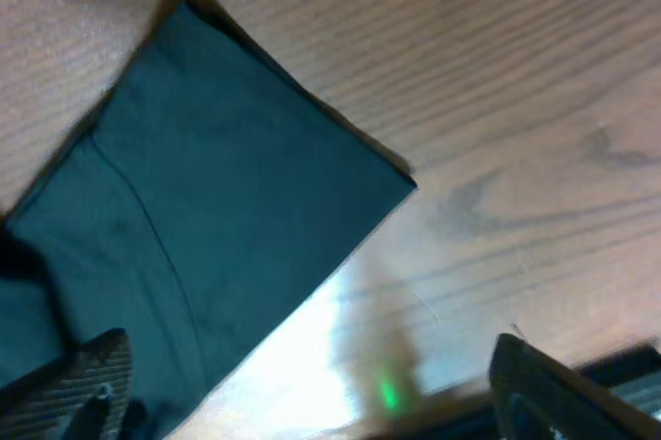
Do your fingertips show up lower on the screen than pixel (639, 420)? no
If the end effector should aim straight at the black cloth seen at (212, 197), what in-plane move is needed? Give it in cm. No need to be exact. left 5 cm, up 0 cm
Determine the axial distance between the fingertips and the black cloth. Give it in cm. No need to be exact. approx. 10 cm
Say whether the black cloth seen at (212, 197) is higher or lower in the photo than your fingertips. higher
